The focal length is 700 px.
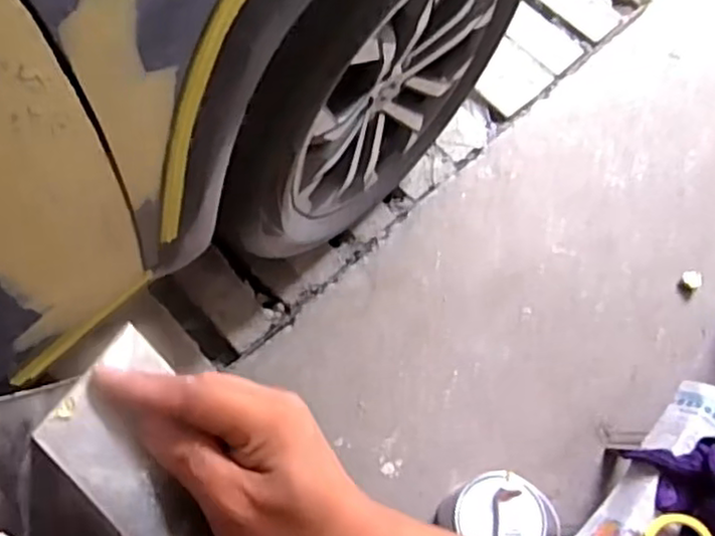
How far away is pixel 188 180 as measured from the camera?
2.817 ft

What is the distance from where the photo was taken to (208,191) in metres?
0.91

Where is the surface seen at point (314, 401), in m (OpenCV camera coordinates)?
(-0.091, 0.268, 1.353)

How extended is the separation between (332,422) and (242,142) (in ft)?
2.00

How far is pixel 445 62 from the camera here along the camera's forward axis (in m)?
1.40

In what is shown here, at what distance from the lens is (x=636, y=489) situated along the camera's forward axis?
1.12 meters

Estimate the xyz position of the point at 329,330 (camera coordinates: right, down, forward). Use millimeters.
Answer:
(-64, 133, 1424)

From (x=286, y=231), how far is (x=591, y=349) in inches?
27.25

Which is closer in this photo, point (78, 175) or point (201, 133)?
point (78, 175)

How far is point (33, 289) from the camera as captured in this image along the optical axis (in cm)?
77.3

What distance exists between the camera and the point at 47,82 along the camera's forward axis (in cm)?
58.0

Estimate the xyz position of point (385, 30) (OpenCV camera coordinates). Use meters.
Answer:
(0.033, -0.332, 1.055)

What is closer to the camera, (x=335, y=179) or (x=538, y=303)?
(x=335, y=179)

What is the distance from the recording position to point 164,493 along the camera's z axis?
0.29 m

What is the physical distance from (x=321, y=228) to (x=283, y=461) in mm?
1099

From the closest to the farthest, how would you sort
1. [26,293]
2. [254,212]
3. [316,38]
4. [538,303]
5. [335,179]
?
[26,293]
[316,38]
[254,212]
[335,179]
[538,303]

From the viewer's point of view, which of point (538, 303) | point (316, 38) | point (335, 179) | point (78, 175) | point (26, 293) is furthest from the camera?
point (538, 303)

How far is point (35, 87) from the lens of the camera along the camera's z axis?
57.5cm

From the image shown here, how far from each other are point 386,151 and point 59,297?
775 mm

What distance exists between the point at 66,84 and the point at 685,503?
102.5 centimetres

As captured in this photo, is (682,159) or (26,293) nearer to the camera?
(26,293)

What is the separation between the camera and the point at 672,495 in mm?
1093

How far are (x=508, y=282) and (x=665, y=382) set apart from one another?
1.211 feet
